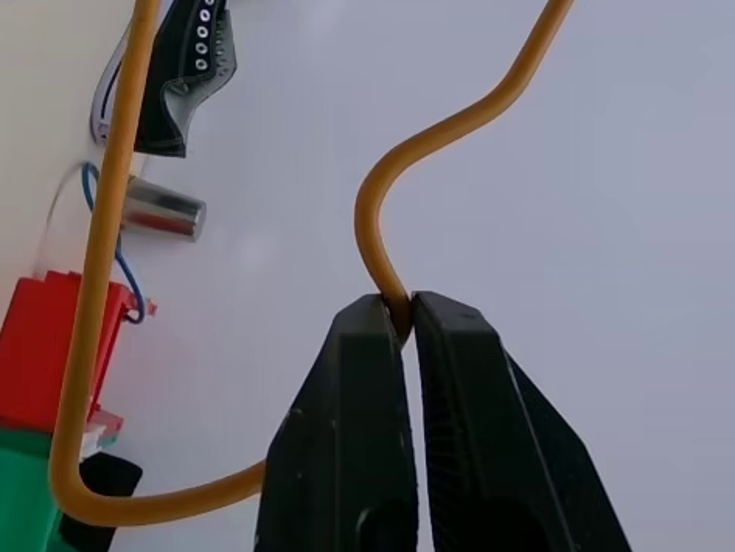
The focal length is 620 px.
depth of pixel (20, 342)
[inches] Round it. It's 19 in away.
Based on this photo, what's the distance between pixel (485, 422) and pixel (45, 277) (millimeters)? Roughly 506 mm in a straight line.
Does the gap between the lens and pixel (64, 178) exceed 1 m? No
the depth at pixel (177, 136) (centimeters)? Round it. 56 cm, roughly.
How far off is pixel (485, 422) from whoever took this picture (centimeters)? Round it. Close to 7 cm.
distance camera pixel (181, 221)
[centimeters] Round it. Its depth is about 68 cm.
